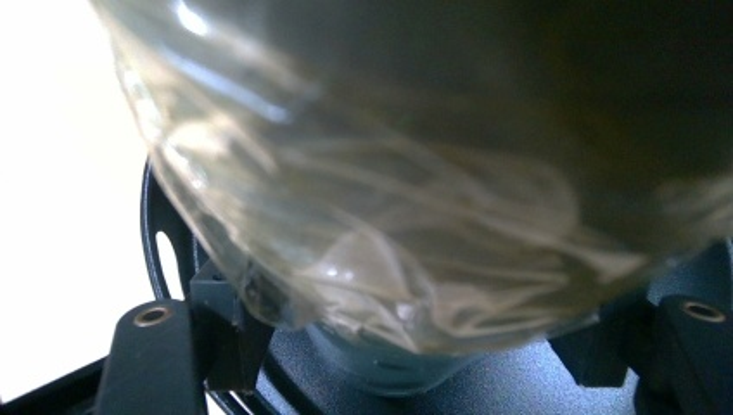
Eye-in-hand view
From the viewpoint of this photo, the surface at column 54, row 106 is 213 mm away.
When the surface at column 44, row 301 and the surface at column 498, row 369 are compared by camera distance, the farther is the surface at column 44, row 301.
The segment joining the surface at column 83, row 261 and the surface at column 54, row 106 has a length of 110 mm.
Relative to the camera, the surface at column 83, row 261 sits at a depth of 164 mm.
